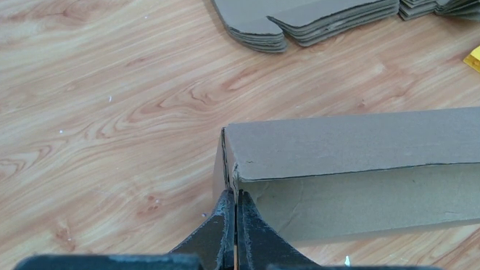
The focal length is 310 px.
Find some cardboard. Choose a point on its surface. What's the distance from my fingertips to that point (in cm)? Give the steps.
Where the fingertips would meet: pixel (236, 198), depth ≈ 14.9 cm
Cardboard: pixel (461, 176), depth ≈ 16.0 cm
Ahead = object depth - fingertip depth = 16.0 - 14.9 = 1.1 cm
Right of the fingertips ≈ 11.5 cm
Down from the fingertips ≈ -1.0 cm
Total distance = sqrt(ahead^2 + right^2 + down^2) = sqrt(1.1^2 + 11.5^2 + (-1.0)^2) = 11.6 cm
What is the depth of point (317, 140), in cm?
15.7
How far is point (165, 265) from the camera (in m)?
0.034
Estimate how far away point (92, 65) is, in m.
0.375
